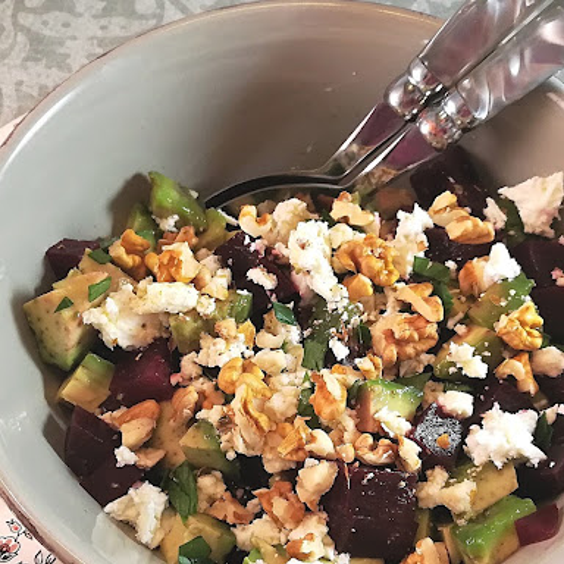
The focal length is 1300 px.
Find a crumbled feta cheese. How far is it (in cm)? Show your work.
Location: (315, 262)
Edge pixels: (298, 225), (335, 304)
Apparent size = √((335 - 298)² + (304 - 225)²) = 87 px
Actual size ≈ 2.7 cm
Distance from the camera = focal length × actual size / apparent size = 1300 × 2.7 / 87 = 40.3 cm
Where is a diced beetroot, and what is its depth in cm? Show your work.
Location: (372, 513)
Edge pixels: (341, 463), (400, 558)
Apparent size = √((400 - 341)² + (558 - 463)²) = 112 px
Actual size ≈ 3.1 cm
Distance from the camera = focal length × actual size / apparent size = 1300 × 3.1 / 112 = 36.0 cm
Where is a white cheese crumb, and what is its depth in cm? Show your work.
Location: (504, 438)
Edge pixels: (464, 444), (533, 432)
Apparent size = √((533 - 464)² + (444 - 432)²) = 70 px
Actual size ≈ 2.0 cm
Distance from the camera = focal length × actual size / apparent size = 1300 × 2.0 / 70 = 37.1 cm
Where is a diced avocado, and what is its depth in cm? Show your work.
Location: (491, 533)
Edge pixels: (464, 563), (525, 500)
Apparent size = √((525 - 464)² + (563 - 500)²) = 88 px
Actual size ≈ 2.4 cm
Distance from the camera = focal length × actual size / apparent size = 1300 × 2.4 / 88 = 35.5 cm
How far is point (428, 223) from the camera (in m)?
0.41
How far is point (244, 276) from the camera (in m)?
0.40
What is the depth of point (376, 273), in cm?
39.9
